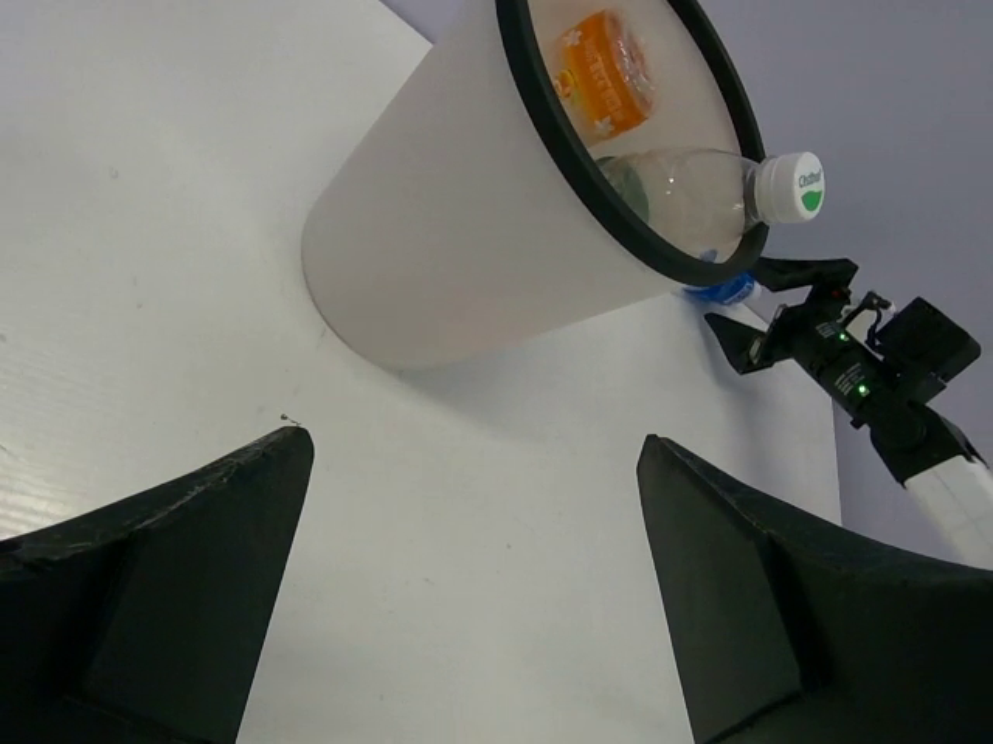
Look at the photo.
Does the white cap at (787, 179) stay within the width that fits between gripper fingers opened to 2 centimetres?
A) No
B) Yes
A) No
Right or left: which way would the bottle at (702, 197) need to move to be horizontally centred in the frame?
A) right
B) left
B) left
